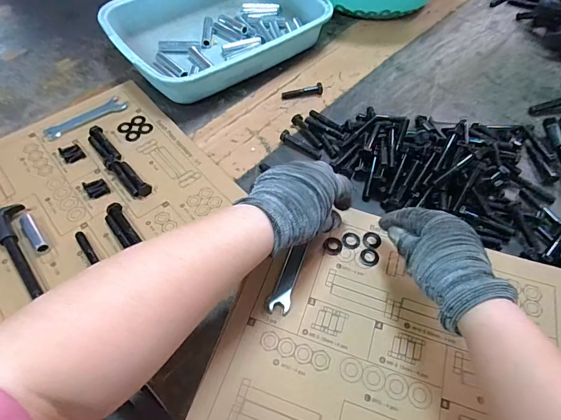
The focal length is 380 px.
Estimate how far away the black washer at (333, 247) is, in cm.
39.8
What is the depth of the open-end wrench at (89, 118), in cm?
52.2
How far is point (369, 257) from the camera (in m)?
0.392
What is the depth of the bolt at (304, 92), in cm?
56.0
